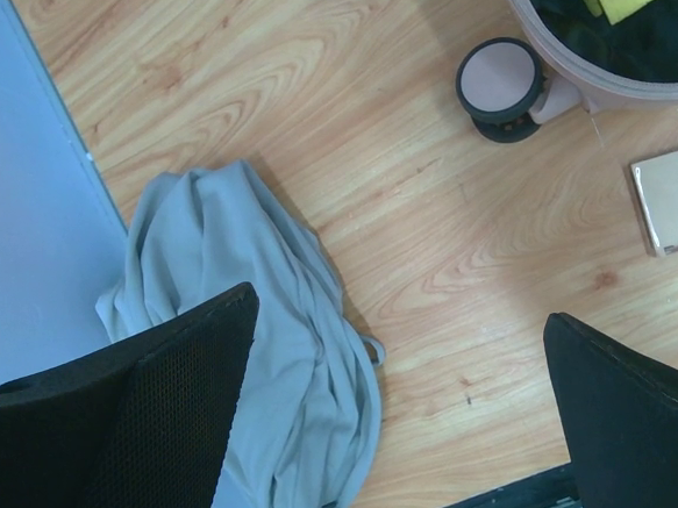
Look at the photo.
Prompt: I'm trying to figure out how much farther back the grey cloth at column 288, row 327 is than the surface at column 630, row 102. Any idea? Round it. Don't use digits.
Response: Thirteen centimetres

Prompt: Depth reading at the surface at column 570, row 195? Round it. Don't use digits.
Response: Thirty-four centimetres

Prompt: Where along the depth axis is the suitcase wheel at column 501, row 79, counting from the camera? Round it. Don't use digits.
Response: Thirty centimetres

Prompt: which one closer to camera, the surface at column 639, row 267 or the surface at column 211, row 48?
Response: The surface at column 639, row 267

